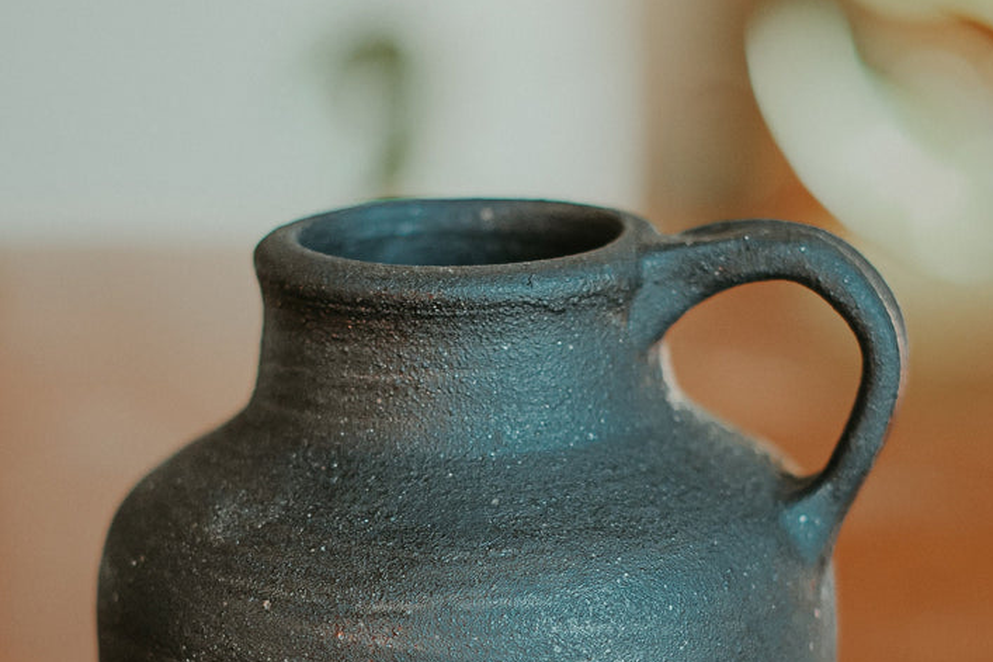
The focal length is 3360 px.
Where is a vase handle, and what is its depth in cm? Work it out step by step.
Pixel: (836, 287)
Edge pixels: (718, 226), (868, 471)
Apparent size = √((868 - 718)² + (471 - 226)²) = 287 px
Physical size ≈ 5.3 cm
Distance = focal length · physical size / apparent size = 3360 · 5.3 / 287 = 62.0 cm
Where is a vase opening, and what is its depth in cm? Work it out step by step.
Pixel: (458, 232)
Edge pixels: (295, 236), (624, 229)
Apparent size = √((624 - 295)² + (236 - 229)²) = 329 px
Physical size ≈ 6.5 cm
Distance = focal length · physical size / apparent size = 3360 · 6.5 / 329 = 66.4 cm
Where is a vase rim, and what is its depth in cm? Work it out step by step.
Pixel: (450, 249)
Edge pixels: (254, 253), (632, 245)
Apparent size = √((632 - 254)² + (253 - 245)²) = 378 px
Physical size ≈ 7.3 cm
Distance = focal length · physical size / apparent size = 3360 · 7.3 / 378 = 64.9 cm
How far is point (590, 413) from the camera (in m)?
0.62
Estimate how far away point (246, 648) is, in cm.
60.2
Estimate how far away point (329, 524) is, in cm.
60.7
